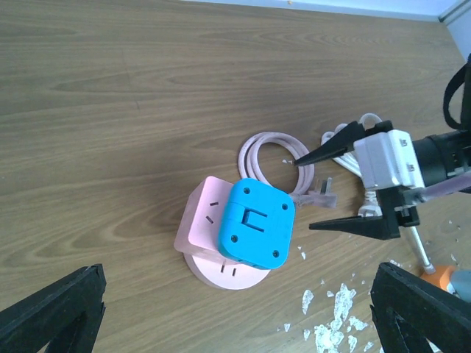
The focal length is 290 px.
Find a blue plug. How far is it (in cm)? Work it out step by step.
Location: (257, 232)
Edge pixels: (248, 265), (267, 186)
Size in the image = √((267 − 248)² + (265 − 186)²) = 81 px
Physical size ≈ 6.5 cm
Depth = focal length × physical size ÷ size in the image = 290 × 6.5 ÷ 81 = 23.3 cm
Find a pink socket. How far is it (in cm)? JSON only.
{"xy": [202, 221], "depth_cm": 22.8}
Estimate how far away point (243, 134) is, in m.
0.377
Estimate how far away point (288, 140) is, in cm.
39.0
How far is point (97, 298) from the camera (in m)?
0.091
